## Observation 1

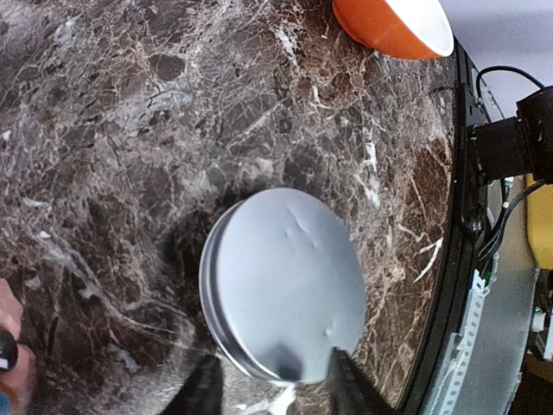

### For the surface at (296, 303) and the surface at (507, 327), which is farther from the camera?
the surface at (507, 327)

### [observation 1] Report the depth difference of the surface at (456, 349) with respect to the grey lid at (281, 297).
about 11.7 cm

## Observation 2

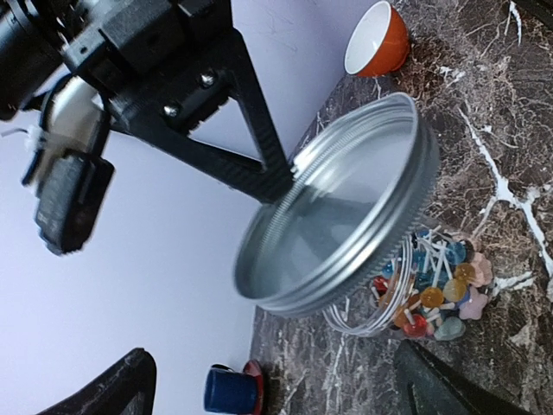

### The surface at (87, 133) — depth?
about 12.7 cm

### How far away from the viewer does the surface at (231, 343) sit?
about 63.2 cm

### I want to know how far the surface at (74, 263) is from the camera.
about 59.2 cm

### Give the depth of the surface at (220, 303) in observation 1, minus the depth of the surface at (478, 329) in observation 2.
-6.3 cm

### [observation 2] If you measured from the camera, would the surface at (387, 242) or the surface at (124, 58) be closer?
the surface at (387, 242)

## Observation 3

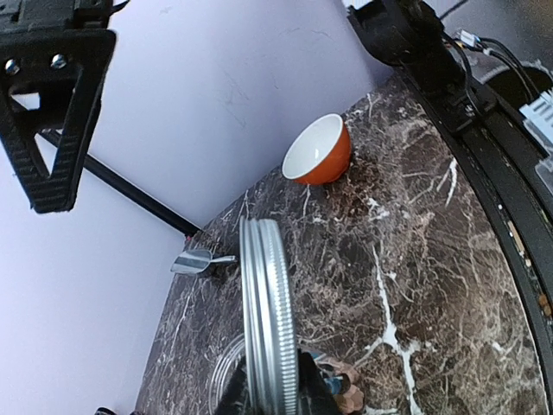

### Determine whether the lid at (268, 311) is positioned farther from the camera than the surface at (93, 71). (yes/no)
no

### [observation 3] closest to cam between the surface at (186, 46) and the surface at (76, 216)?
the surface at (186, 46)

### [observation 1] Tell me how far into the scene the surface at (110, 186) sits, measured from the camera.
about 10.6 cm

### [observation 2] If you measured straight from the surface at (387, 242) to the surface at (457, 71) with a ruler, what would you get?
about 28.4 cm

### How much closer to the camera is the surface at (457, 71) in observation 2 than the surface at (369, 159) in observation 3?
14.5 cm

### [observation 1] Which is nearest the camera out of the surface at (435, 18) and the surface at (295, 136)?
the surface at (295, 136)

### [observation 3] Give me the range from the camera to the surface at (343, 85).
about 55.1 cm

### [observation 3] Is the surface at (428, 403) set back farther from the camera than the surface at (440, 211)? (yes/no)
no

